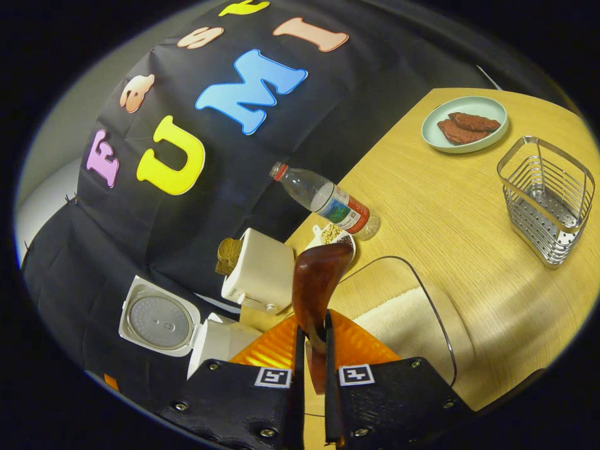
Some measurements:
The range from the camera to point (360, 100) is 537 millimetres.
The z-distance from the camera to point (200, 222) is 809 millimetres.
The direct distance between point (200, 222) and point (355, 120) works out to 770 millimetres.
